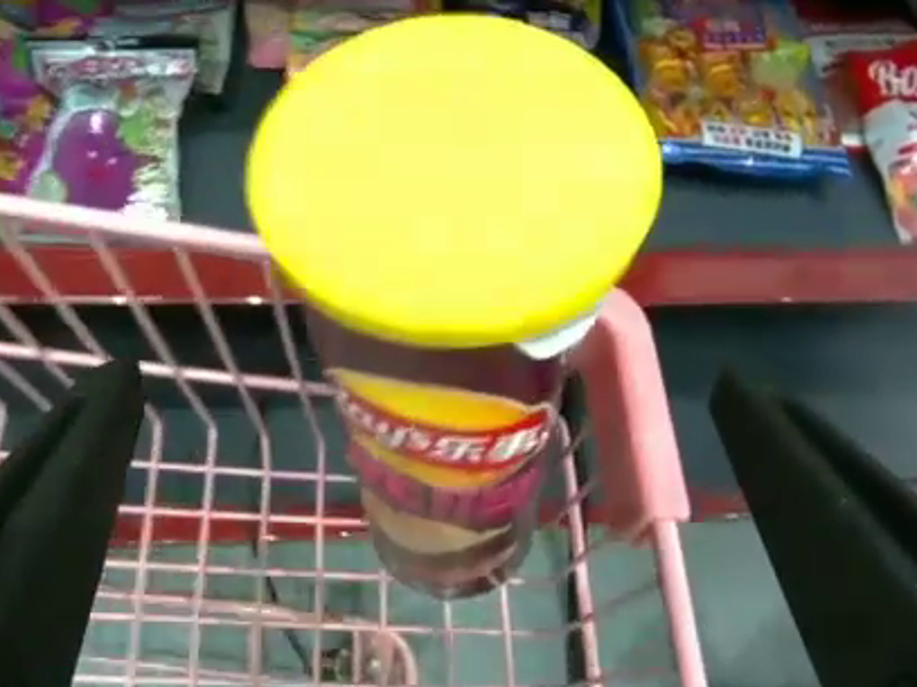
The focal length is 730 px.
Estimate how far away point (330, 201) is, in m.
0.114
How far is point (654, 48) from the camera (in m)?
0.538
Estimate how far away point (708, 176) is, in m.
0.523
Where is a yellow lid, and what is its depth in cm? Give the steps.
Pixel: (456, 172)
Edges: (248, 180), (661, 180)
Size in pixels = 661 − 248 = 413 px
Actual size ≈ 6.6 cm
Distance from the camera = focal length × actual size ÷ size in pixels = 730 × 6.6 ÷ 413 = 11.7 cm
